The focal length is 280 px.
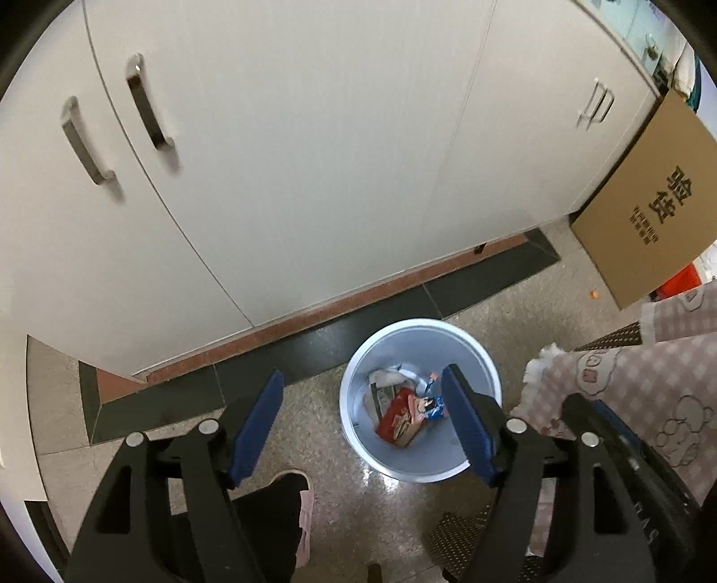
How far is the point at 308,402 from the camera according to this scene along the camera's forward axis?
60.2cm

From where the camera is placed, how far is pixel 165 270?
305mm

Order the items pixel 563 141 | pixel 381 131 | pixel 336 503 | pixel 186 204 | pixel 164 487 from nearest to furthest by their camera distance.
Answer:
1. pixel 164 487
2. pixel 186 204
3. pixel 381 131
4. pixel 563 141
5. pixel 336 503

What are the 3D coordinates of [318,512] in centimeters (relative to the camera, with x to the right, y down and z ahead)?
(-9.7, 48.7, 48.8)

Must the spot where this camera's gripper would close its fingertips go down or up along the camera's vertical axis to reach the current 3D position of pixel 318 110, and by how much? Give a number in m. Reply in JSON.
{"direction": "up", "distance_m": 0.218}

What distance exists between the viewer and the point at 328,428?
1.901 feet

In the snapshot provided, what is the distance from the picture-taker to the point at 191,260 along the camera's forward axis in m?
0.317

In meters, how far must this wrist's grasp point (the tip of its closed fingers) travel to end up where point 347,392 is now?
0.252

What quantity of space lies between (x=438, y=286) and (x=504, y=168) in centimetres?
38.5

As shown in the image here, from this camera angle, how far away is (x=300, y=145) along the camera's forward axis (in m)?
0.250

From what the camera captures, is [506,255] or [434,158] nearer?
[434,158]

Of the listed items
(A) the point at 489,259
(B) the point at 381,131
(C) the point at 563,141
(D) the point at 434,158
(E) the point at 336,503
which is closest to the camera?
(B) the point at 381,131

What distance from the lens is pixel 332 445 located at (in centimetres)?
56.2

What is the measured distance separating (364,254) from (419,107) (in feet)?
0.993

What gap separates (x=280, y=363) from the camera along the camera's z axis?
63.5cm

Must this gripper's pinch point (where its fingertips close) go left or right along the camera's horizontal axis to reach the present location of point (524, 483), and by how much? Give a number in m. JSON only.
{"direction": "right", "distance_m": 0.041}

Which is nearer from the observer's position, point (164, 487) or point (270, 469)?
point (164, 487)

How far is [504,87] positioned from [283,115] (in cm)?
29.1

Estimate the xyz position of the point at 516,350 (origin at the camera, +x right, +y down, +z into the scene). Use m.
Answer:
(0.435, 0.141, 0.677)

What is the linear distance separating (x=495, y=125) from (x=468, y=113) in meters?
0.069

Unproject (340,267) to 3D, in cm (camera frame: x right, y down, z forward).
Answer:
(-3.9, -6.2, 52.3)

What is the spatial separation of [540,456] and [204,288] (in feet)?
1.458

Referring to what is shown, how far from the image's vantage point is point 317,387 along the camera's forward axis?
2.026 feet

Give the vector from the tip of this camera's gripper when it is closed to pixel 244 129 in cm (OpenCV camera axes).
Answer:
(-10.8, -19.2, 7.3)

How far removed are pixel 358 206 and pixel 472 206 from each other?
27.6 cm

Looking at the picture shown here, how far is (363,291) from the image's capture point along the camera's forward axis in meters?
0.680

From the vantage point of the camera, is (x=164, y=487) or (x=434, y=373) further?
(x=434, y=373)
